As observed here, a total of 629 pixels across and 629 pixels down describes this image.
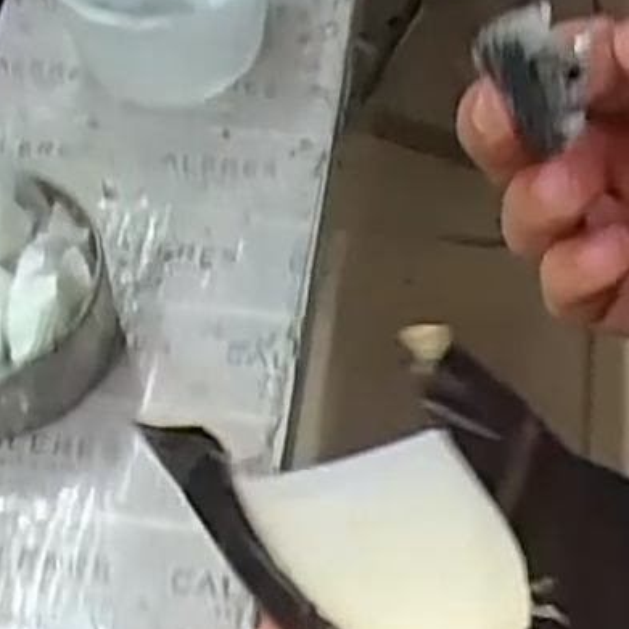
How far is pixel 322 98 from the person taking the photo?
0.652 m

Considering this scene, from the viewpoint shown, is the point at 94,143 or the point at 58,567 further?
the point at 94,143

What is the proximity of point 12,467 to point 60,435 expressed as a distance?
0.083 ft

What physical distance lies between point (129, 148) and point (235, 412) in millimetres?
178

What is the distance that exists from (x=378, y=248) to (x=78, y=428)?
120.2 cm

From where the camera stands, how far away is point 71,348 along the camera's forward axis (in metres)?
0.502

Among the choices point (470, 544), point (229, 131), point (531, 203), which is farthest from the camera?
point (229, 131)

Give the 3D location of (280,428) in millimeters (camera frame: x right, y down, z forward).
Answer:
(-15, 51, 537)

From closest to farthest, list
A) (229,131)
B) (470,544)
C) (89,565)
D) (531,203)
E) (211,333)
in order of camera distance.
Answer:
1. (470,544)
2. (531,203)
3. (89,565)
4. (211,333)
5. (229,131)

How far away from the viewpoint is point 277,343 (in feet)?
1.828

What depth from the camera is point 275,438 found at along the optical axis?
1.745 feet

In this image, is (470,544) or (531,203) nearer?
(470,544)

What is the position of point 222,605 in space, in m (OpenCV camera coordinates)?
(-0.037, 0.117, 0.479)

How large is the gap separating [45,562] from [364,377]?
3.414 ft

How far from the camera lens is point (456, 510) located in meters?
0.119

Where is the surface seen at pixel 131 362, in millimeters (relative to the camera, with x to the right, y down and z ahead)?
(-84, 22, 553)

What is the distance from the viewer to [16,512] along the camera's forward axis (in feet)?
1.655

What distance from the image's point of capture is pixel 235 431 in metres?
0.537

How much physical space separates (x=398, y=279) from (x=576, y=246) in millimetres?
1407

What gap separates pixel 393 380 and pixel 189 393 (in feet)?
3.234

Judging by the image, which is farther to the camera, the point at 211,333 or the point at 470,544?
the point at 211,333

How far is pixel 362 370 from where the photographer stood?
4.955 ft

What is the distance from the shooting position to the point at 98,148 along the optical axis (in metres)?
0.635
